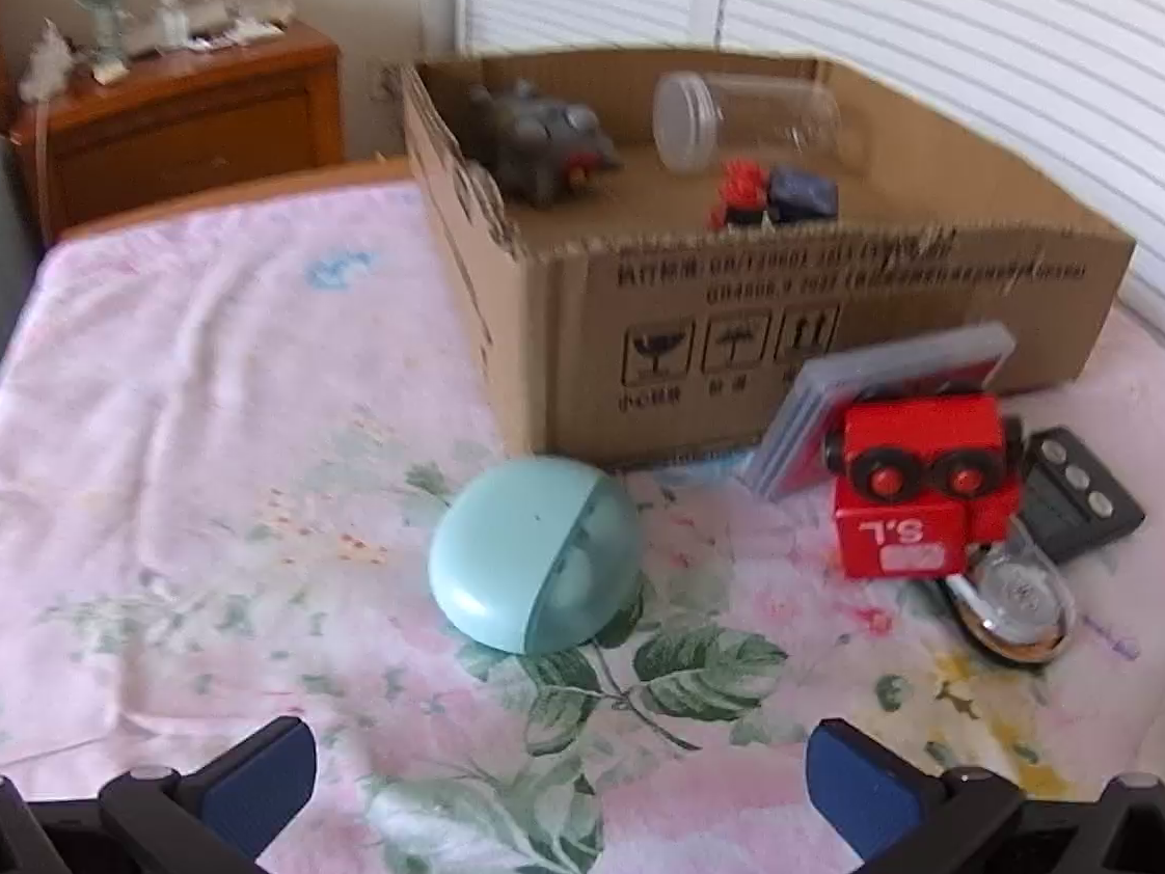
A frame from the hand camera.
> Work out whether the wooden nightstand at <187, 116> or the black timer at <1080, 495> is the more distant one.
the wooden nightstand
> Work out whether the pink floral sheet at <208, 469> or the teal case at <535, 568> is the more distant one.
the pink floral sheet
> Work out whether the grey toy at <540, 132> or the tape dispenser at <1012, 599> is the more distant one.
the grey toy
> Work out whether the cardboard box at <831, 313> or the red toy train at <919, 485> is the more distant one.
the cardboard box
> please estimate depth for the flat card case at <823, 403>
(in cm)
18.8 cm
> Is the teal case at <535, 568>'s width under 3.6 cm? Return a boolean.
false
